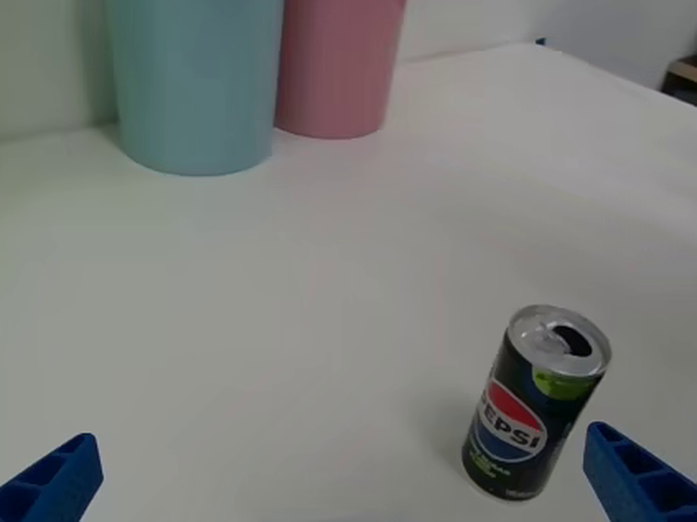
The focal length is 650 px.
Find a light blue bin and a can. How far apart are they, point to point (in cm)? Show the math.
Light blue bin: pixel (195, 0), depth ≈ 51.7 cm
Can: pixel (541, 372), depth ≈ 30.8 cm
Gap in the image plane ≈ 34.0 cm
Depth gap = 51.7 − 30.8 = 20.9 cm
Total distance = √(gap in the image plane² + depth gap²) = √(34.0² + 20.9²) = 39.9 cm
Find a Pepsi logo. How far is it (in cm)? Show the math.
Position in the image: (506, 428)
Edge pixels: (480, 403), (532, 455)
Size in pixels = √((532 − 480)² + (455 − 403)²) = 74 px
Real size ≈ 3.7 cm
Depth = focal length × real size ÷ size in pixels = 650 × 3.7 ÷ 74 = 32.5 cm
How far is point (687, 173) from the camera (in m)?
0.76
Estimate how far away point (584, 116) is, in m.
0.87
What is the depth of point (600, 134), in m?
0.82
